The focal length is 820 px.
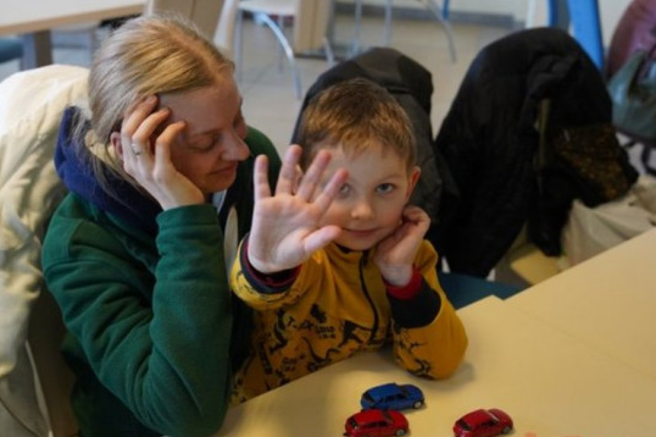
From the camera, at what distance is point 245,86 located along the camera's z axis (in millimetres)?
4812

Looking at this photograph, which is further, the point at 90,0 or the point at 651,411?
the point at 90,0

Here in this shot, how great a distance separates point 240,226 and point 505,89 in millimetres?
841

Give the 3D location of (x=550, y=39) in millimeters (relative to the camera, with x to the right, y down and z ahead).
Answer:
(525, -422, 1969)

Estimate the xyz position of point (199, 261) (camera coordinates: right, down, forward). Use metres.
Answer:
(-0.16, 0.05, 1.00)

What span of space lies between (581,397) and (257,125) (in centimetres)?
322

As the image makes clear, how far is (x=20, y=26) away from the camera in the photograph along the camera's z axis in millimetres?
2826

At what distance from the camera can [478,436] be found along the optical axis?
1.00 metres

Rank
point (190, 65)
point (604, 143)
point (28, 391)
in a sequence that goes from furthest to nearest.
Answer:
1. point (604, 143)
2. point (28, 391)
3. point (190, 65)

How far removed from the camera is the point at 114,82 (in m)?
1.05

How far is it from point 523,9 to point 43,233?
222 inches

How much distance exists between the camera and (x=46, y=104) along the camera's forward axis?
121 centimetres

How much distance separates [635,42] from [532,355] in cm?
227

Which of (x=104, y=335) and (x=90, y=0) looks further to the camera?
(x=90, y=0)

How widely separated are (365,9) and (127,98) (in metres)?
5.80

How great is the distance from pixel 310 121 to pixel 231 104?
0.11 metres

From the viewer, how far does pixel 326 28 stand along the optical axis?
4821 millimetres

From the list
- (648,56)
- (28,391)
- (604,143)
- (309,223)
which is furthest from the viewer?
(648,56)

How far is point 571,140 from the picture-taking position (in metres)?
2.02

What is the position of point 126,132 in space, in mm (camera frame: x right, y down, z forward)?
(-244, -104, 988)

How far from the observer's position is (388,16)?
5.47 metres

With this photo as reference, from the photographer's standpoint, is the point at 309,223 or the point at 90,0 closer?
the point at 309,223

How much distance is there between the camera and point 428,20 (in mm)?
6468
